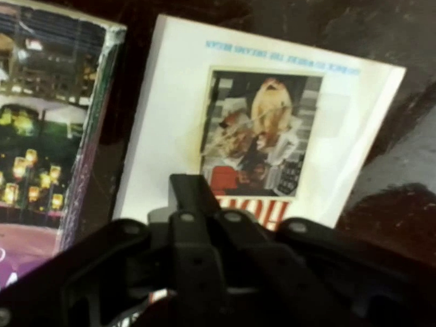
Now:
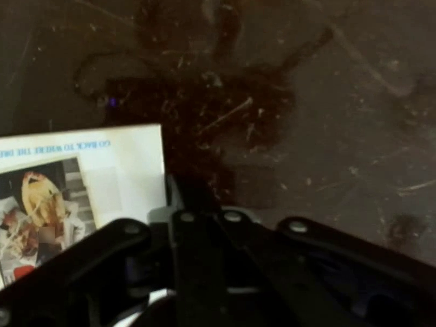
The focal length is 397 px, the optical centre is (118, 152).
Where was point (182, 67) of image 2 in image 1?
out of view
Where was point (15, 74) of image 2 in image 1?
out of view
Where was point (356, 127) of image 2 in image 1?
out of view
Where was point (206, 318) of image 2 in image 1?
on the gripper
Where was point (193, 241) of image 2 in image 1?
on the gripper
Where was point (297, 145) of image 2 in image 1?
out of view
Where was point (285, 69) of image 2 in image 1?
out of view
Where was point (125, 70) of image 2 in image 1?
out of view
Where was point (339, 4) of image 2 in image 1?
out of view
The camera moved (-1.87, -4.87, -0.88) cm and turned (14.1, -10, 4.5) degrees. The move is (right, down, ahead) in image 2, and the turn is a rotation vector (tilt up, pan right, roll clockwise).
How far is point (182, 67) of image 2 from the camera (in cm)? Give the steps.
In image 1: out of view, so can't triangulate
Depth by eye: about 17.5 cm
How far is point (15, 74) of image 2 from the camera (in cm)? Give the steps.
In image 1: out of view, so can't triangulate
Depth by eye: about 18.2 cm
